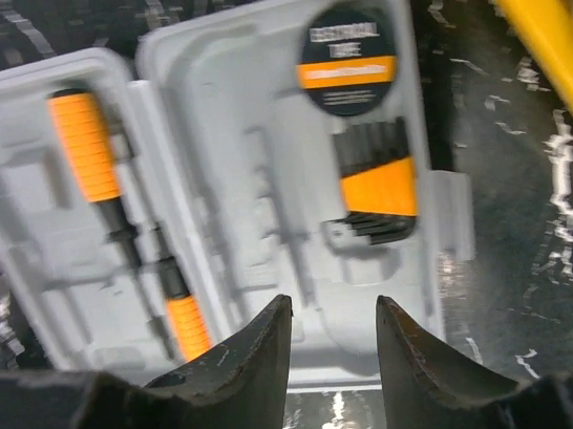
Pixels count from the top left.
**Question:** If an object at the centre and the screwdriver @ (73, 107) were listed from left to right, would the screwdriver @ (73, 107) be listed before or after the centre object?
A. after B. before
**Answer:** B

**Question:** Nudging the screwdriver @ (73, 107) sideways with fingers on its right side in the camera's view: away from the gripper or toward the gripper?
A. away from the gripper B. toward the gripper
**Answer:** A

